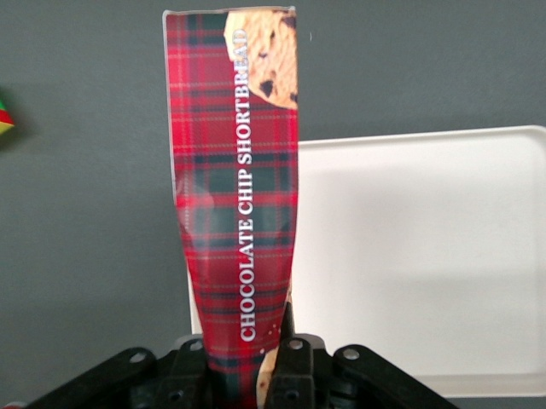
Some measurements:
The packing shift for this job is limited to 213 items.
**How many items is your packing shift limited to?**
The shift is limited to 213 items.

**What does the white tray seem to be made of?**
It seems to be made of plastic.

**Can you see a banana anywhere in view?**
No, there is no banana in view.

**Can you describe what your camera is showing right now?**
A red tartan package of chocolate chip shortbread stands upright at a black gripper, with a white tray behind it on a dark grey surface and a small part of a colourful object at the left edge.

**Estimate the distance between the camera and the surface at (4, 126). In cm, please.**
35.7 centimeters

